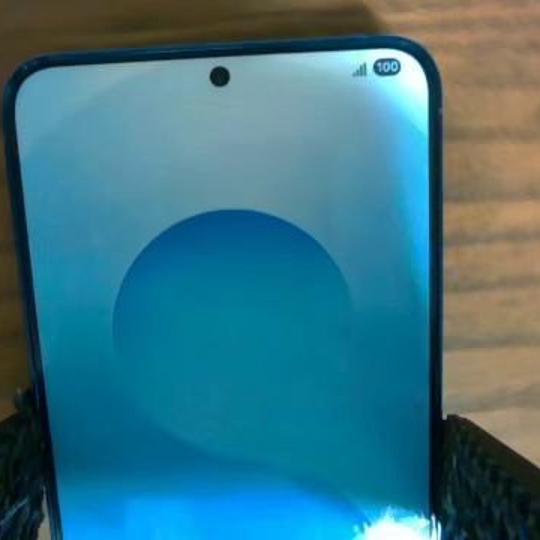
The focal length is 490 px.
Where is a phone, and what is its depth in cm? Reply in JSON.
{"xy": [224, 165], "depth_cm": 8.6}
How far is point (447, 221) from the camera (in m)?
0.11
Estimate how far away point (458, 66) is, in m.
0.10
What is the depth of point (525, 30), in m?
0.10
